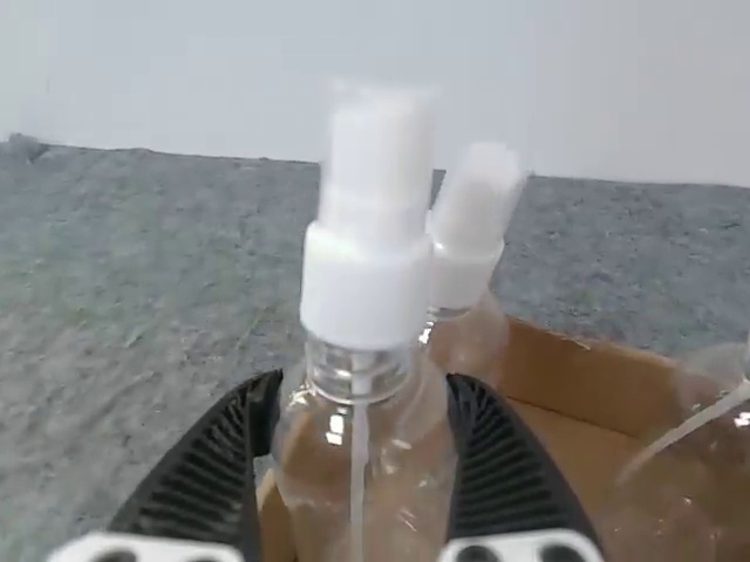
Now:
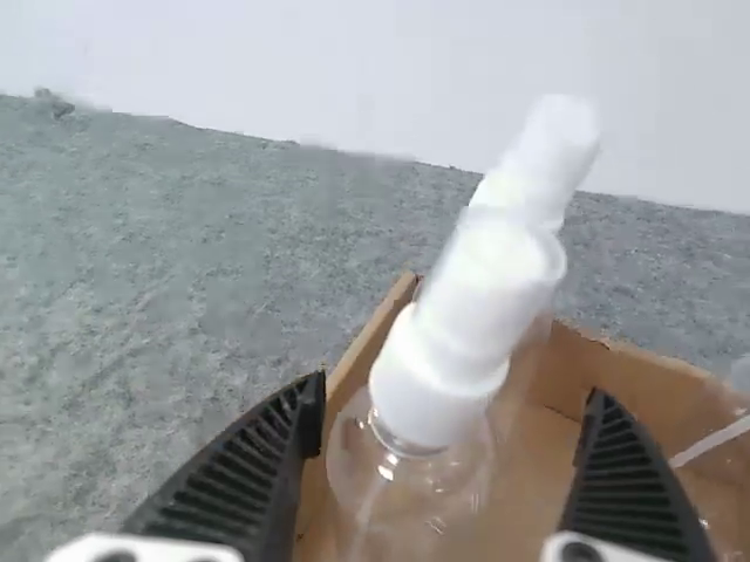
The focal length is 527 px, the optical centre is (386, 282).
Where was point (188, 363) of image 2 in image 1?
[179, 396]
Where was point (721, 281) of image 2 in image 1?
[698, 256]
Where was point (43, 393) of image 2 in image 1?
[43, 442]
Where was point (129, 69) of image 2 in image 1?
[98, 105]
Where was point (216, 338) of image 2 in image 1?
[204, 369]
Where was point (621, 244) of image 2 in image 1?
[597, 228]
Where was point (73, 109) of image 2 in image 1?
[47, 149]
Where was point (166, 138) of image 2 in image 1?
[142, 169]
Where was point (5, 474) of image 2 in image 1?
[14, 525]
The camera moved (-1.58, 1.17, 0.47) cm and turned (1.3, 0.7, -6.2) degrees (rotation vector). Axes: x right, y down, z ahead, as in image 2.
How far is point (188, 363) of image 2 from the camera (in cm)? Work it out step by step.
Same point in image 1: (179, 396)
Lens distortion: small
Without the rotation = (179, 396) rotated by (-1.3, -0.7, 6.2) degrees = (159, 386)
Disparity in x = 159 - 188 = -29 px
Pixels from centre = 159 - 386 = -227 px
Depth = (focal length * move right - pixels from centre * move ahead) / disparity = (527 * (-1.58) - (-227) * 0.47) / (-29) = (-832.66 - (-106.69)) / (-29) = -725.97 / (-29) = 25.0 cm
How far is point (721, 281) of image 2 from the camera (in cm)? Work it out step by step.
Same point in image 1: (698, 256)
Lens distortion: small
Without the rotation = (698, 256) rotated by (-1.3, -0.7, 6.2) degrees = (690, 301)
Disparity in x = 690 - 721 = -31 px
Pixels from centre = 690 - 386 = 304 px
Depth = (focal length * move right - pixels from centre * move ahead) / disparity = (527 * (-1.58) - 304 * 0.47) / (-31) = (-832.66 - 142.88) / (-31) = -975.54 / (-31) = 31.5 cm
